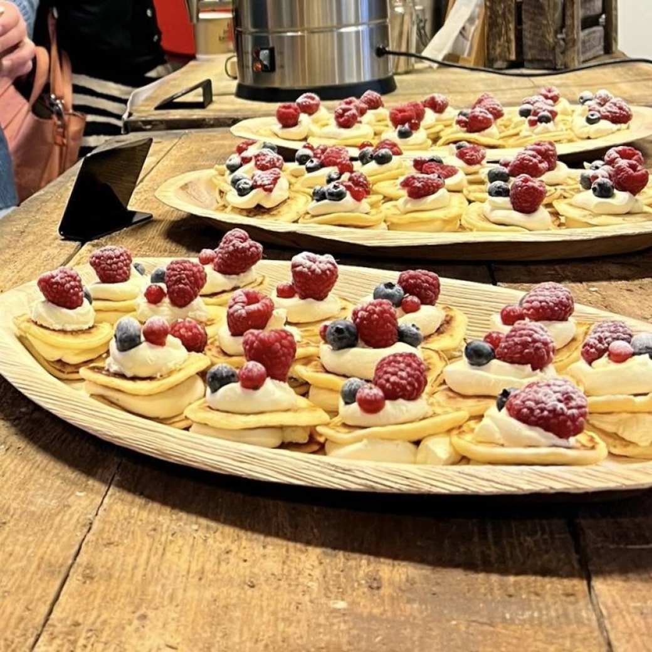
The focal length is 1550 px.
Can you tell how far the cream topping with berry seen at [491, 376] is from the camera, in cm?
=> 54.2 centimetres.
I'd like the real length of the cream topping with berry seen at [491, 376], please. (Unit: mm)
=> 39 millimetres, roughly.
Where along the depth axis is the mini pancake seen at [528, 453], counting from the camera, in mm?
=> It's roughly 491 millimetres from the lens.
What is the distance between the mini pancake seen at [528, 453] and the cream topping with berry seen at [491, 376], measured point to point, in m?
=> That's roughly 0.056 metres.
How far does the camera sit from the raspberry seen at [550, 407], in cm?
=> Around 49.3 centimetres.
